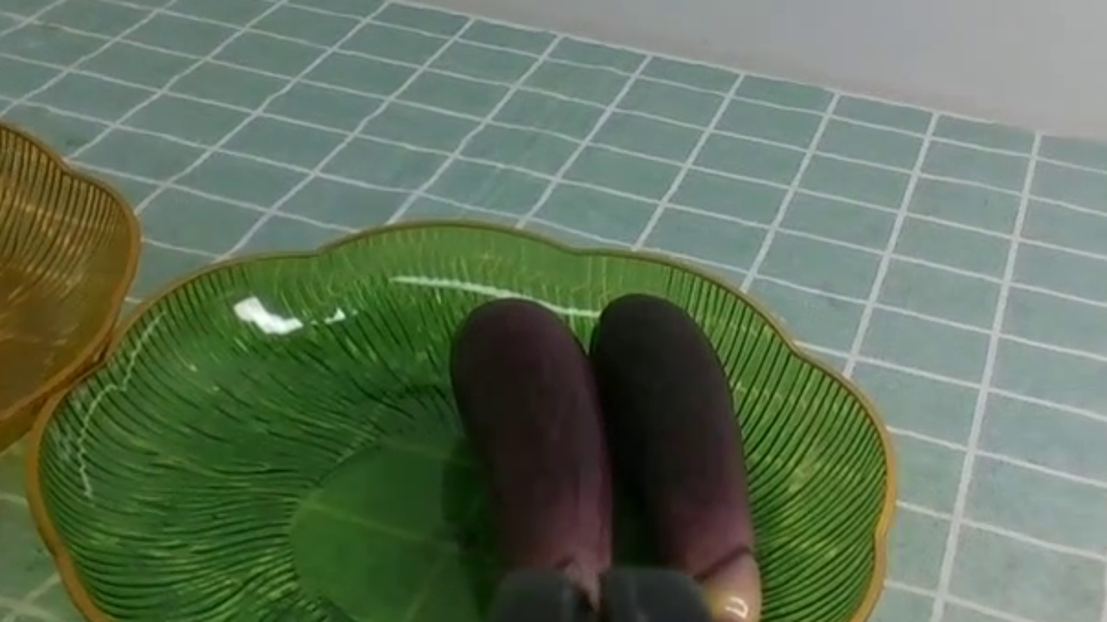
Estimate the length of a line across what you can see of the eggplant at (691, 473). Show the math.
Actual size ≈ 3.6 cm
Edge pixels: (627, 487), (744, 463)
Size in the image = sqrt((744 - 627)^2 + (487 - 463)^2) = 119 px
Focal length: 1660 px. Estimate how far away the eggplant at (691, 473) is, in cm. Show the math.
Distance from the camera = focal length * actual size / size in the image = 1660 * 3.6 / 119 = 50.2 cm
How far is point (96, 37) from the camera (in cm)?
82.4
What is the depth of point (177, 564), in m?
0.491
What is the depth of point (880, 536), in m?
0.476
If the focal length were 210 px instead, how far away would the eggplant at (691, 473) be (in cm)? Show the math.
Distance from the camera = focal length * actual size / size in the image = 210 * 3.6 / 119 = 6.4 cm
